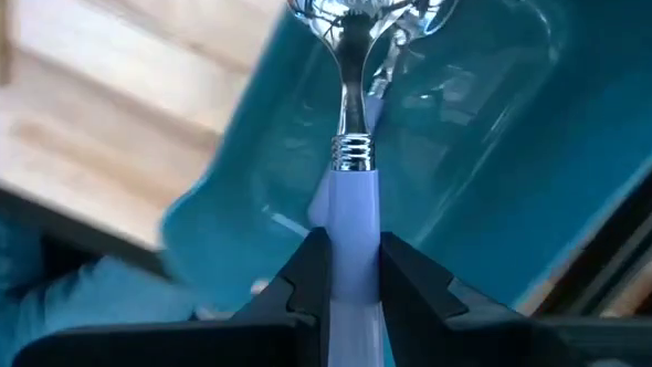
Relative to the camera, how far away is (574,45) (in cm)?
17.6

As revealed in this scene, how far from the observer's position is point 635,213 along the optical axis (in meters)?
0.207

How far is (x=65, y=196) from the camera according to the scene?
232mm

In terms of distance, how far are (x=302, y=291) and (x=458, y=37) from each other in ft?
0.543

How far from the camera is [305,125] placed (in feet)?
0.663

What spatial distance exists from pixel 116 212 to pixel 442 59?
0.718ft

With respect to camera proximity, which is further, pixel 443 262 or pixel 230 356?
pixel 443 262

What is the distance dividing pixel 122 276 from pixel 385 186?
0.645ft

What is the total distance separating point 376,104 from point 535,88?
0.272 feet

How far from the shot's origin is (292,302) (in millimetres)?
63

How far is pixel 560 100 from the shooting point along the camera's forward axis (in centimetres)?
17.4

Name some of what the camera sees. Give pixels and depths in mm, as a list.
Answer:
- blue-purple handle [354,217]: 91 mm

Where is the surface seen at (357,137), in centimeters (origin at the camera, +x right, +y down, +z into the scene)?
(0.8, -1.2, 9.3)

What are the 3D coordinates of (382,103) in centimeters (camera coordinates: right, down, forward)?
(3.1, -4.4, 19.6)

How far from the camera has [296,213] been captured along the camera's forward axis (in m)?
0.218

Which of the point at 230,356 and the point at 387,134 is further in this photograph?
the point at 387,134

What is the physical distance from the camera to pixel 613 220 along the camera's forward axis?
0.210 m

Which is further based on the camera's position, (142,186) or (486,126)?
(142,186)
